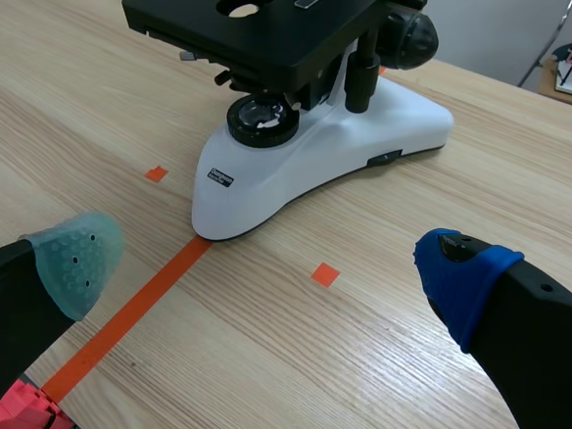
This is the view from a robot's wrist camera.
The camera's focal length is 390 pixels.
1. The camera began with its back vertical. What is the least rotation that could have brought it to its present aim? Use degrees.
Approximately 52 degrees
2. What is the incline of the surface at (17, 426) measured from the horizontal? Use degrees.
Approximately 81 degrees
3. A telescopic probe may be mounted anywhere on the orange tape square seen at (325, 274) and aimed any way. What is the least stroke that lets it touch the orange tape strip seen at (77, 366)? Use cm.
Approximately 10.0 centimetres
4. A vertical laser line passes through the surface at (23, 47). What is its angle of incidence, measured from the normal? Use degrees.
Approximately 0 degrees
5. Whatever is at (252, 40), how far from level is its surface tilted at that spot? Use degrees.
Approximately 1 degree
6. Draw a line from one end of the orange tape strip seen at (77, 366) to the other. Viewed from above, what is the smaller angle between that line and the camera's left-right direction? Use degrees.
Approximately 55 degrees
